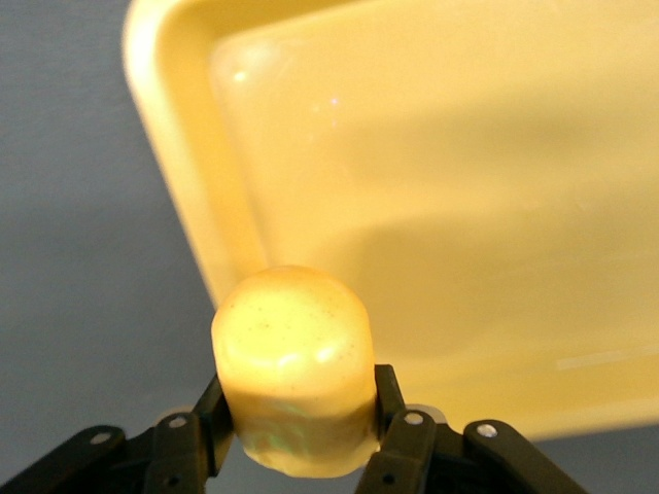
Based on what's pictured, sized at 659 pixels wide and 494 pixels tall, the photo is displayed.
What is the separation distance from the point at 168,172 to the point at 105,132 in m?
0.054

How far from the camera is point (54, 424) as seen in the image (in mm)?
276

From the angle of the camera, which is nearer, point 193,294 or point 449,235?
point 449,235

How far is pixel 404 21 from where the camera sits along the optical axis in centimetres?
17.4

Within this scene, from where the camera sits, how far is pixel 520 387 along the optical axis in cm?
24.4

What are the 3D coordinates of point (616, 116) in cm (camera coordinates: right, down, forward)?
(13.6, -6.4, 18.9)

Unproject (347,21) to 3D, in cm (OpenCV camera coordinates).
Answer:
(0.7, -10.2, 17.5)

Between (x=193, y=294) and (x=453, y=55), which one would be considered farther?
(x=193, y=294)

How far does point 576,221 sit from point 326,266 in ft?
0.441

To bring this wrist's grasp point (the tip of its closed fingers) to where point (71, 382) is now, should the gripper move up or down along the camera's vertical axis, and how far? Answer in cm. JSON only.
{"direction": "down", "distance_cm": 2.4}

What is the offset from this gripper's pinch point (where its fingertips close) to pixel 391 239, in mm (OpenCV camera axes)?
(42, -69, 48)

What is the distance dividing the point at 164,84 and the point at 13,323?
189mm

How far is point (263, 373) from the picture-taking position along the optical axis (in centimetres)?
12.0

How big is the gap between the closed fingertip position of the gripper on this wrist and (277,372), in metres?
0.052

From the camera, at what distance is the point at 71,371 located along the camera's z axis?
0.844 feet

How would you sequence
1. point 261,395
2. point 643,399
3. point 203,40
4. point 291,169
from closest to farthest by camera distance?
point 261,395, point 203,40, point 291,169, point 643,399

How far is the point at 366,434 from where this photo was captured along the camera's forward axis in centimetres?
13.6

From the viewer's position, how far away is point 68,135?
0.199 m

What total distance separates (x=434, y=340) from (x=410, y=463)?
15.6 centimetres

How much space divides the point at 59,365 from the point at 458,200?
267 millimetres

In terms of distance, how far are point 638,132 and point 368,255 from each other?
145mm

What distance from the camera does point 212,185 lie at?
18.3 cm

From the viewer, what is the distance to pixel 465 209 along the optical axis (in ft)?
0.677

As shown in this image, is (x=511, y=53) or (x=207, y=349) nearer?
(x=511, y=53)

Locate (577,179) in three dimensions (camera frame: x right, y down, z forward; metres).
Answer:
(0.124, -0.036, 0.201)

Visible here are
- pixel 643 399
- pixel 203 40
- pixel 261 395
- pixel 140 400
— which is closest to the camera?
pixel 261 395

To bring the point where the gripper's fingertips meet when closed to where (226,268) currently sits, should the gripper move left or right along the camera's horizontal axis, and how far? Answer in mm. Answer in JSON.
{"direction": "left", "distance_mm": 41}
